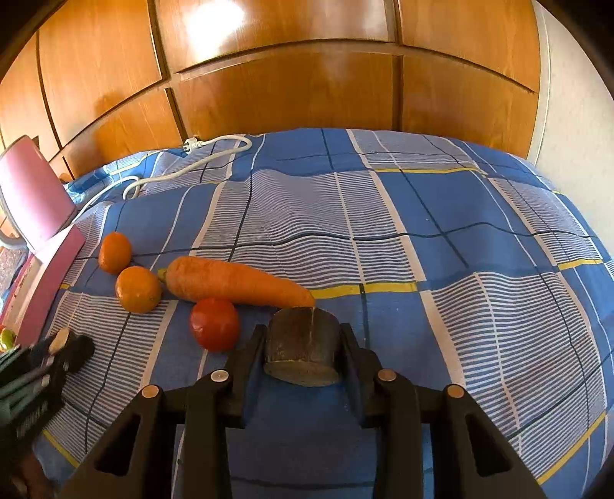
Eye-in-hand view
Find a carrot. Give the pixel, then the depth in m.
233,282, 0.13 meters
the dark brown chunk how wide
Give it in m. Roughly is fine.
0.03 meters wide.
